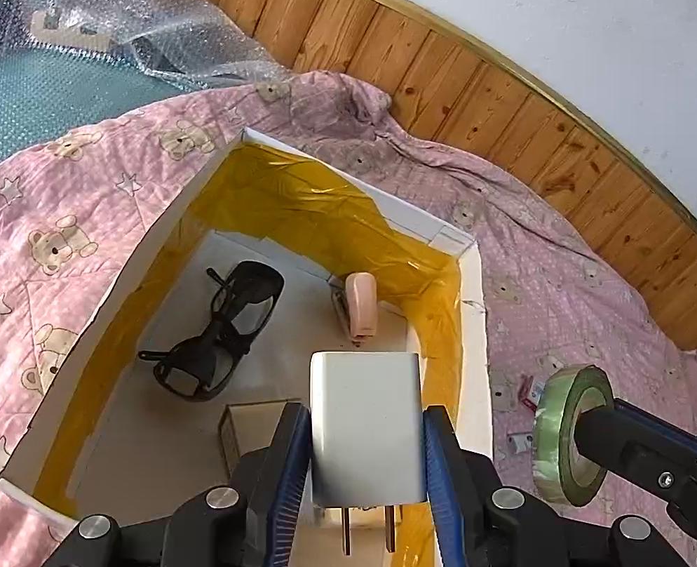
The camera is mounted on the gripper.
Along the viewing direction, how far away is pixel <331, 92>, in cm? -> about 59.9 cm
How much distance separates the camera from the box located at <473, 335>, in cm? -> about 29.2 cm
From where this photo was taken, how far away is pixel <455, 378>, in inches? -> about 11.5 in
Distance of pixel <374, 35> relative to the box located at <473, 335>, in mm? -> about 538 mm
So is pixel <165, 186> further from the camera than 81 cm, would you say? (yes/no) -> no
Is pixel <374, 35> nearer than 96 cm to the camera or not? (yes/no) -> yes
